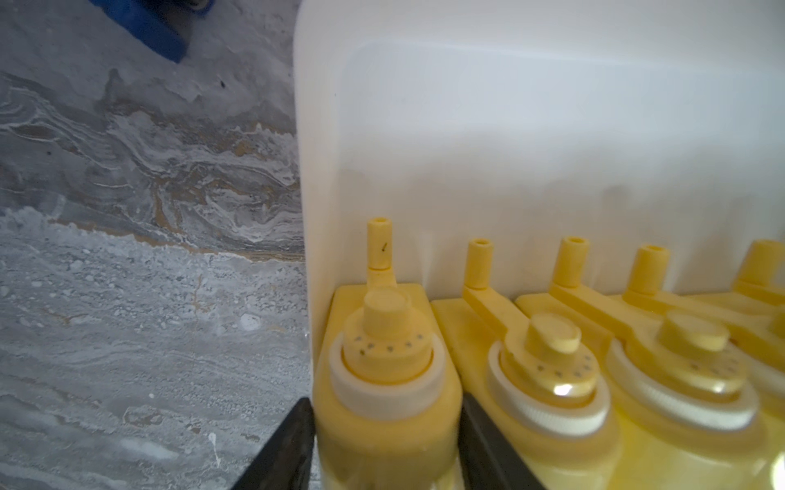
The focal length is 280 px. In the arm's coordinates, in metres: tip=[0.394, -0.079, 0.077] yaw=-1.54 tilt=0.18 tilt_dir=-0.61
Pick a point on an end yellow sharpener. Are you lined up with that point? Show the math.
End yellow sharpener: pixel (389, 373)
Going straight down, the gripper lands at: (374, 312)
Gap right in the picture ≈ -0.001 m
Gap up in the picture ≈ 0.029 m (measured in the arm's xy plane; from this camera angle, the point appears below the landing spot)
Picture right, in the arm's axes = (cos(yaw), sin(yaw)) = (cos(-1.54), sin(-1.54)) = (0.031, -1.000)
Picture up, in the arm's axes = (-sin(yaw), cos(yaw)) = (1.000, 0.031)
Move = gap right × picture right + gap up × picture up = -0.001 × (0.031, -1.000) + 0.029 × (1.000, 0.031) = (0.029, 0.002) m
Goal = tip + move = (0.394, -0.079) + (0.029, 0.002) = (0.423, -0.077) m
Length of the move = √(0.029² + 0.002²) = 0.029 m
Lined up (within 0.02 m)? 0.029 ≥ 0.02, so no
